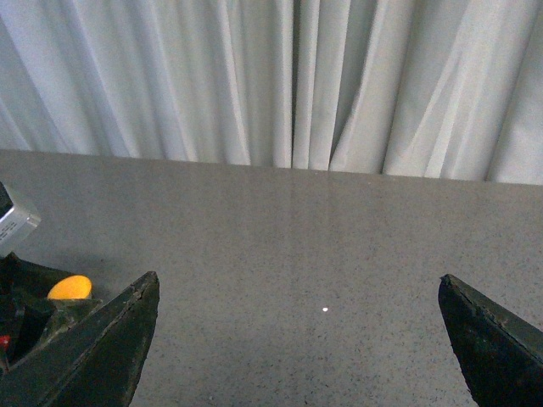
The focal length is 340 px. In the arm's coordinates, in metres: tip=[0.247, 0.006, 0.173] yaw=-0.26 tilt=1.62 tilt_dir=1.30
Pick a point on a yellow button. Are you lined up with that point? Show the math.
Yellow button: at (76, 287)
Where the gripper would land, going straight down: below the image
Gap right in the image ≈ -0.196 m
Gap up in the image ≈ 0.169 m
Image right, in the arm's axes = (cos(yaw), sin(yaw)) = (cos(-0.26), sin(-0.26)) = (0.966, -0.257)
Image up, in the arm's axes = (-sin(yaw), cos(yaw)) = (0.257, 0.966)
Move = gap right * image right + gap up * image up = -0.196 * (0.966, -0.257) + 0.169 * (0.257, 0.966) = (-0.146, 0.214) m
Goal = tip + move = (0.247, 0.006) + (-0.146, 0.214) = (0.101, 0.220) m
Length of the move = sqrt((-0.146)^2 + 0.214^2) = 0.259 m
Lined up (within 0.02 m)? 0.259 >= 0.02, so no
